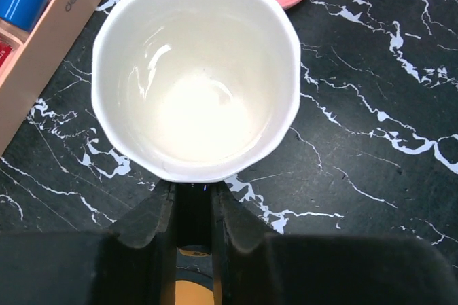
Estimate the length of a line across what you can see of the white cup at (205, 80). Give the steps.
Physical size ≈ 7.8 cm
Endpoints: (92, 80), (300, 80)
Size in the image = 300 - 92 = 208 px
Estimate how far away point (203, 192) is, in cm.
11.8
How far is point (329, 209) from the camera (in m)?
0.22
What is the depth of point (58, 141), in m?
0.23
